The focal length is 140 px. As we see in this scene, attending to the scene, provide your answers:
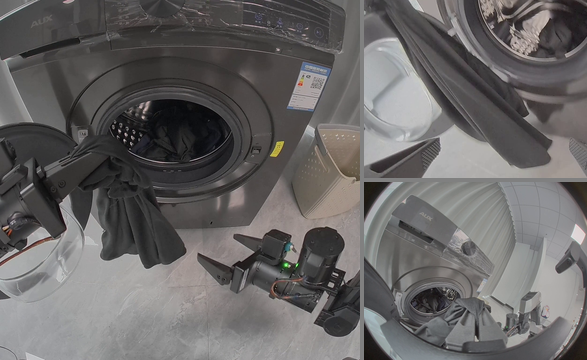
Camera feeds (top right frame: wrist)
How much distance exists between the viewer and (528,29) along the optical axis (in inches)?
21.18

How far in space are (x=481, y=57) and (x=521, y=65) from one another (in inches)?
4.65

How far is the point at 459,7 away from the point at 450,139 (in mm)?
747

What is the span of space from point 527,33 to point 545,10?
0.138 metres

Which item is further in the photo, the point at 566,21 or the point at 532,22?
the point at 532,22

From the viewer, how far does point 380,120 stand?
1.447 ft

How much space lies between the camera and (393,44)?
1.120 ft

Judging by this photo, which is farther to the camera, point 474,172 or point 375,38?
point 474,172

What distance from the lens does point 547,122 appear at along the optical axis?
441 millimetres

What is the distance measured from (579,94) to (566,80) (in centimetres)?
5.4

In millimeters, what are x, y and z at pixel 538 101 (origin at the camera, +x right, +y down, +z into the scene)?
(184, 42, 386)

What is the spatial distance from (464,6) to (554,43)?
25.0cm

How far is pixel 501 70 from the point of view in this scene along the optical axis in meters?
0.387

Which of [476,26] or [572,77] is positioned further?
[476,26]

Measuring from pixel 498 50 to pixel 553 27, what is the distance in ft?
0.560

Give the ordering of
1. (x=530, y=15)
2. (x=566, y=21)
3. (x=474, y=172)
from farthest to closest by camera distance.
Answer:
(x=474, y=172) > (x=530, y=15) > (x=566, y=21)

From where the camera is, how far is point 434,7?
36.3 cm

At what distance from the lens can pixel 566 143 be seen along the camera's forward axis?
0.444 metres

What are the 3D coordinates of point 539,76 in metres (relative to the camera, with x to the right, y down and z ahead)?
(0.158, -0.029, 0.325)

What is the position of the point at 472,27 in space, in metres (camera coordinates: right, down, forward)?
(-0.011, -0.161, 0.347)

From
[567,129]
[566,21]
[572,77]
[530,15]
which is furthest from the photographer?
[530,15]

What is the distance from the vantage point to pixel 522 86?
1.278 feet

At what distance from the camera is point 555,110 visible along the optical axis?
36.8 cm
